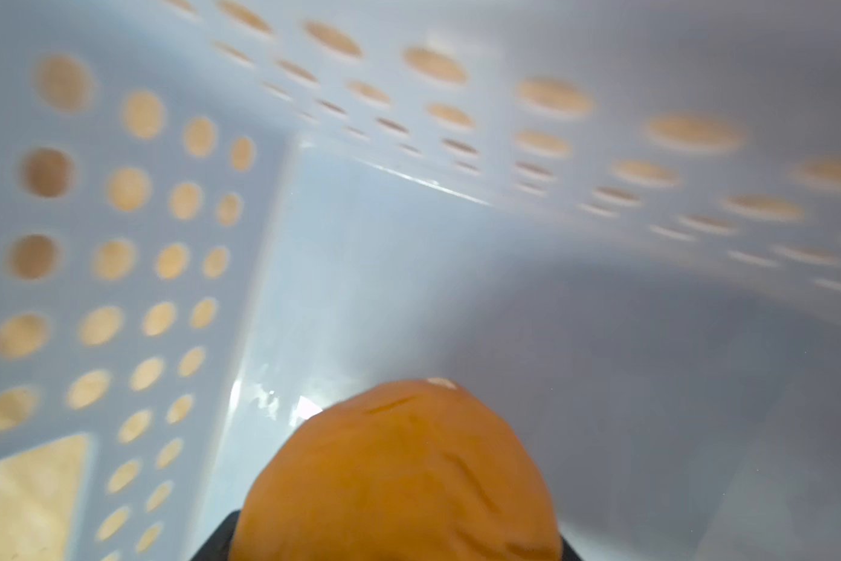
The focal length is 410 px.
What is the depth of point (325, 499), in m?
0.072
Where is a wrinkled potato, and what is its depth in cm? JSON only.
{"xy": [391, 529], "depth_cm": 6.9}
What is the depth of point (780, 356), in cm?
9.2
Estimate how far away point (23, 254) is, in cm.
7.4
